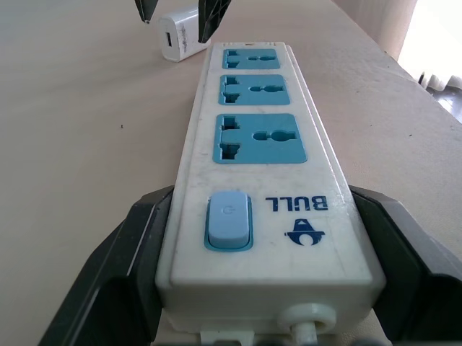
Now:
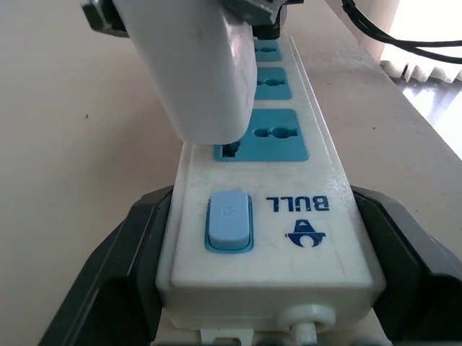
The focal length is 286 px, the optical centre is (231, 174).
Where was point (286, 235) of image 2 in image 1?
[286, 234]
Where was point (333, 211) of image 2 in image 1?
[332, 211]
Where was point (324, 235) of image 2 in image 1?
[323, 234]
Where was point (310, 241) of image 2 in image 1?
[309, 240]
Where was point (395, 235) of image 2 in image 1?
on the gripper
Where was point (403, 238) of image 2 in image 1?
on the gripper
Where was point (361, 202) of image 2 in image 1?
on the gripper
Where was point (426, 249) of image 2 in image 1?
on the gripper
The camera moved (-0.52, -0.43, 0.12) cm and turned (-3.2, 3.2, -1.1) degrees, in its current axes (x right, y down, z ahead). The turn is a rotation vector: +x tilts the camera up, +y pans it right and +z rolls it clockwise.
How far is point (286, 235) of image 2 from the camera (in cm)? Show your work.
Same point in image 1: (286, 234)
Lens distortion: small
Without the rotation = (286, 234) rotated by (3.2, -3.2, 1.1) degrees = (268, 218)
Shift in x = 268 - 286 = -18 px
Pixels from centre = 268 - 231 = 37 px
Depth = (focal length * move right - pixels from centre * move ahead) / shift = (286 * (-0.52) - 37 * 0.12) / (-18) = (-148.72 - 4.44) / (-18) = -153.16 / (-18) = 8.5 cm
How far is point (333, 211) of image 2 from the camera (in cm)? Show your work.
Same point in image 1: (332, 211)
Lens distortion: small
Without the rotation = (332, 211) rotated by (3.2, -3.2, 1.1) degrees = (313, 196)
Shift in x = 313 - 333 = -20 px
Pixels from centre = 313 - 231 = 82 px
Depth = (focal length * move right - pixels from centre * move ahead) / shift = (286 * (-0.52) - 82 * 0.12) / (-20) = (-148.72 - 9.84) / (-20) = -158.56 / (-20) = 7.9 cm
